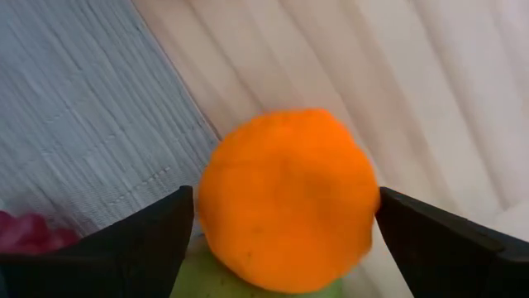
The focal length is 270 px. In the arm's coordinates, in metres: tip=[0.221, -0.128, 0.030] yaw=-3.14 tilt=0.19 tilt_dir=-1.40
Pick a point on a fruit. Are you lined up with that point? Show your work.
Fruit: pixel (289, 189)
Going straight down, the gripper lands at: (288, 196)
Error right in the picture ≈ -0.001 m
Error up in the picture ≈ 0.008 m
Picture right, in the arm's axes = (cos(yaw), sin(yaw)) = (cos(-3.14), sin(-3.14)) = (-1.000, -0.002)
Picture up, in the arm's axes = (-sin(yaw), cos(yaw)) = (0.002, -1.000)
Move = error right × picture right + error up × picture up = -0.001 × (-1.000, -0.002) + 0.008 × (0.002, -1.000) = (0.001, -0.008) m
Target = tip + move = (0.221, -0.128) + (0.001, -0.008) = (0.222, -0.136) m
Distance to move = √(0.001² + (-0.008)²) = 0.008 m
Lined up (within 0.02 m)? 0.008 < 0.02, so yes
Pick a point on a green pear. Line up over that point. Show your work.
Green pear: pixel (212, 284)
Going straight down, the gripper lands at: (288, 196)
Error right in the picture ≈ -0.033 m
Error up in the picture ≈ -0.042 m
Picture right, in the arm's axes = (cos(yaw), sin(yaw)) = (cos(-3.14), sin(-3.14)) = (-1.000, -0.002)
Picture up, in the arm's axes = (-sin(yaw), cos(yaw)) = (0.002, -1.000)
Move = error right × picture right + error up × picture up = -0.033 × (-1.000, -0.002) + (-0.042) × (0.002, -1.000) = (0.033, 0.042) m
Target = tip + move = (0.221, -0.128) + (0.033, 0.042) = (0.254, -0.086) m
Distance to move = √(0.033² + 0.042²) = 0.053 m
Lined up before moving (within 0.02 m)? 0.053 ≥ 0.02, so no
